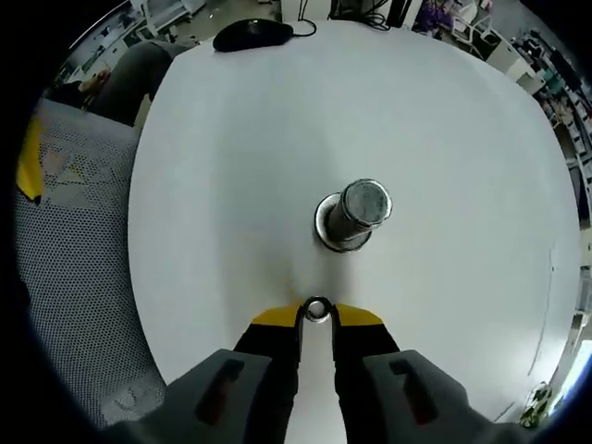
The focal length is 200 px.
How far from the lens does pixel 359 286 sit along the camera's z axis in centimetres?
12.7

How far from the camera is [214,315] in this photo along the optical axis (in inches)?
4.79

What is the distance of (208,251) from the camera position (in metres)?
0.13

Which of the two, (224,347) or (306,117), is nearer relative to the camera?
(224,347)

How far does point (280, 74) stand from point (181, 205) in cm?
16.1

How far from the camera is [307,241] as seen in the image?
0.13 meters

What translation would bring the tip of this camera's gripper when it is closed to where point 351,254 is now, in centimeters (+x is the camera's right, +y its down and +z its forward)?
(1.8, -3.1, 0.3)

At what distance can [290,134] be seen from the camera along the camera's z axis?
146 mm

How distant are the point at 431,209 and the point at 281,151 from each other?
129mm

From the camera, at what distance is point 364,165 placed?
0.466 feet

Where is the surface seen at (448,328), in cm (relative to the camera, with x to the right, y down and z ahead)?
(12.4, 9.7, 11.9)

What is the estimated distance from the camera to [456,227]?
0.440ft

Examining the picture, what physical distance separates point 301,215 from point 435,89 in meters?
0.23

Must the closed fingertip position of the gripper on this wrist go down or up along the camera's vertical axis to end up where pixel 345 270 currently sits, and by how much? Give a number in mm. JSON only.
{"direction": "up", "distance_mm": 20}

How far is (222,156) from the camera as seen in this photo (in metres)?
0.14

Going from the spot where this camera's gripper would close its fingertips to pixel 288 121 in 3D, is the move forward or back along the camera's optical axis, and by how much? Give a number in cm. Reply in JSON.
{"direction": "forward", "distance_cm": 2.1}

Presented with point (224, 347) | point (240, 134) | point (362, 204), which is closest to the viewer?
point (362, 204)

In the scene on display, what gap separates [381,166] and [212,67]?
0.23m

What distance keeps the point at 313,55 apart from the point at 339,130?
12.4cm

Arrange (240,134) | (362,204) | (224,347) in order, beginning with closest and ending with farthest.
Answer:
(362,204)
(224,347)
(240,134)

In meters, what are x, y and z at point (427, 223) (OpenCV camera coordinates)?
(0.095, 0.003, 0.135)

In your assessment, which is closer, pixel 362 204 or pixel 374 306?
pixel 362 204

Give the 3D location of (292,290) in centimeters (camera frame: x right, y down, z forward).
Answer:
(-1.1, 4.9, 12.6)

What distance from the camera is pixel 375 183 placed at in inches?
2.66

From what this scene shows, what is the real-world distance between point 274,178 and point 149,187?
0.13m

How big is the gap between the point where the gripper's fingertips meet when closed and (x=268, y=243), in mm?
55

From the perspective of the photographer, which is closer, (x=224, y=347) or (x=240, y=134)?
(x=224, y=347)
